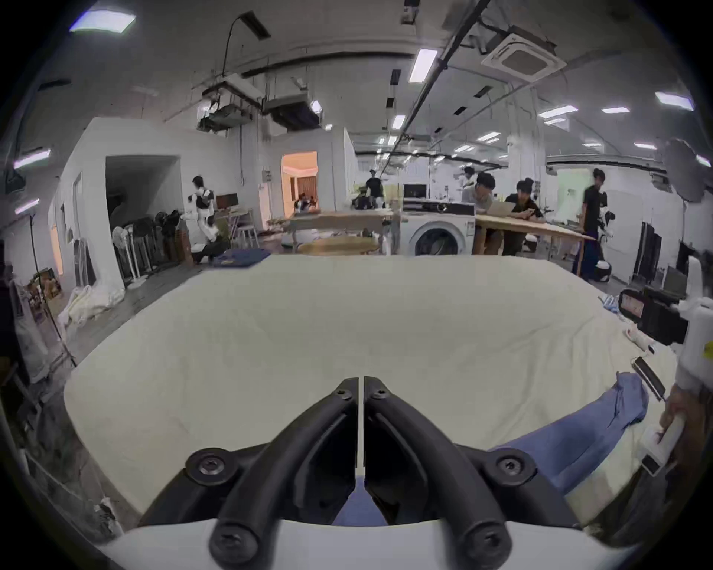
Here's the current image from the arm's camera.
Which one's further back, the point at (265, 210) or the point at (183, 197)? point at (265, 210)
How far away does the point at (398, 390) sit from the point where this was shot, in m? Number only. 0.30
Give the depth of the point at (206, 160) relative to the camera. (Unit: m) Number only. 3.69
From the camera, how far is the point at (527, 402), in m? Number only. 0.23
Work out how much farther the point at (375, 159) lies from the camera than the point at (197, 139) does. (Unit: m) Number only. 3.84
